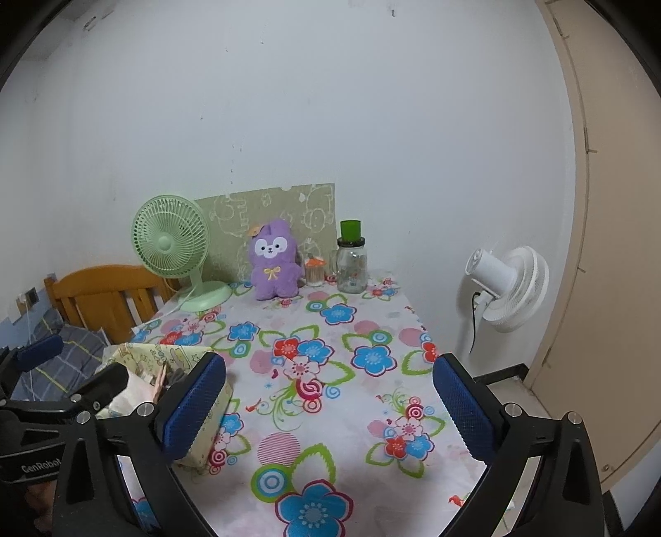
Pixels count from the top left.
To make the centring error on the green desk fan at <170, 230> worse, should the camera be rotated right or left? Right
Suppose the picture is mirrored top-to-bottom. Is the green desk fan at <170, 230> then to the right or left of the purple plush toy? Left
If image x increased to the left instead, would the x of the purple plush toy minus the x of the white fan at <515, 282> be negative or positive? Positive
